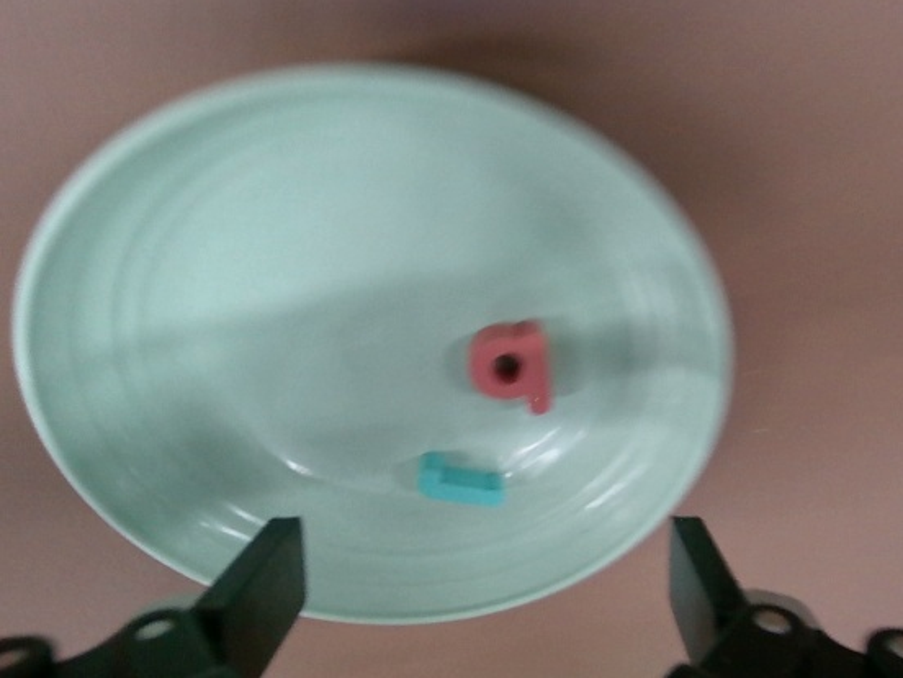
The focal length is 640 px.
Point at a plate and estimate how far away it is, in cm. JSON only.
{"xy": [247, 269], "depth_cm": 17.5}
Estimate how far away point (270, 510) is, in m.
0.216
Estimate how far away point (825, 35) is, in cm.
16.4
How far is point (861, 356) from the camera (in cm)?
21.9
